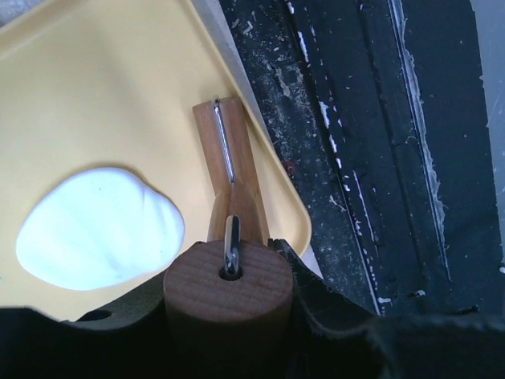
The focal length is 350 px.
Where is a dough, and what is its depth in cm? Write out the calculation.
Position in the image: (100, 236)
Opposite edges: (17, 254), (173, 204)
Apparent size = √((173 − 17)² + (254 − 204)²) = 164 px
Real size ≈ 11.3 cm
Depth = focal length × real size ÷ apparent size = 350 × 11.3 ÷ 164 = 24.1 cm
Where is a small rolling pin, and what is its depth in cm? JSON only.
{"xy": [228, 280], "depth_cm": 8.8}
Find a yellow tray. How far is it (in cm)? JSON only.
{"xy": [67, 97], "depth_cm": 21.4}
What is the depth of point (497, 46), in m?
0.226
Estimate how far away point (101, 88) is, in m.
0.214
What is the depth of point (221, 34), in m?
0.212
